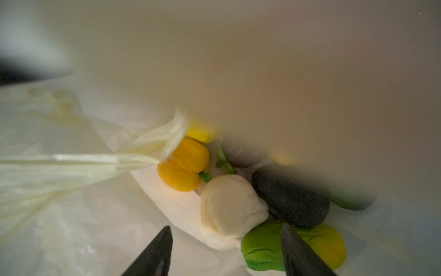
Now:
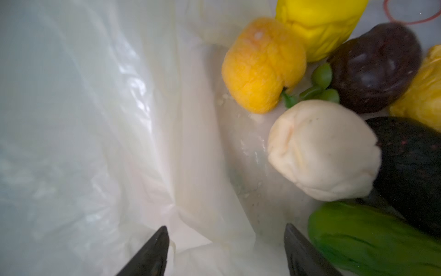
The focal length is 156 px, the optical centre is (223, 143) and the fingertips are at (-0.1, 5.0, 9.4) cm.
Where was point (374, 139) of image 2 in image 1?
[248, 194]
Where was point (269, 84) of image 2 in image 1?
[186, 179]
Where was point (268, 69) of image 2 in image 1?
[182, 173]
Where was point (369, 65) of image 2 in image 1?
[237, 149]
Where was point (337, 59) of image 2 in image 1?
[224, 145]
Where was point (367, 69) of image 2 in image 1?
[237, 151]
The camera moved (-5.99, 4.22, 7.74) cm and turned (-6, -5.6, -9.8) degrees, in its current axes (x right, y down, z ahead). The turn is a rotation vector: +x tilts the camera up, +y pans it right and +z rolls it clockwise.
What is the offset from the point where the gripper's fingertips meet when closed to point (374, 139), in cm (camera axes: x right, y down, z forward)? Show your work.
Same point in image 1: (248, 194)
Lens distortion: small
Corrected for the turn = (248, 194) rotated by (6, 5.6, 9.8) degrees = (255, 182)
Disparity in x = 255 - 374 = -119 px
Pixels from centre = 255 - 223 = 32 px
Depth = (focal length * move right - pixels from centre * move ahead) / disparity = (156 * (-5.99) - 32 * 7.74) / (-119) = (-934.44 - 247.68) / (-119) = -1182.12 / (-119) = 9.9 cm
Right of the camera = (x - centre x) * depth / focal length = (374 - 223) * 9.9 / 156 = 9.6 cm
Down from the camera = (y - centre y) * depth / focal length = (139 - 143) * 9.9 / 156 = -0.3 cm
Offset = (right, down, depth) - fingertips = (9.6, -0.3, 9.9) - (-0.1, 5.0, 9.4) = (9.7, -5.3, 0.5) cm
If I closed now, would that point be between the fingertips? no
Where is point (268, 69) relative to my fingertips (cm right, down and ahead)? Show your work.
Same point in image 1: (182, 173)
Lens distortion: small, but non-square pixels can throw off triangulation
Estimated depth: about 10.9 cm
Right of the camera: about 3.1 cm
Down from the camera: about -4.9 cm
Offset = (right, down, depth) - fingertips = (3.1, -4.9, 10.9) - (-0.1, 5.0, 9.4) = (3.2, -9.9, 1.5) cm
If I closed now, would that point be between the fingertips? no
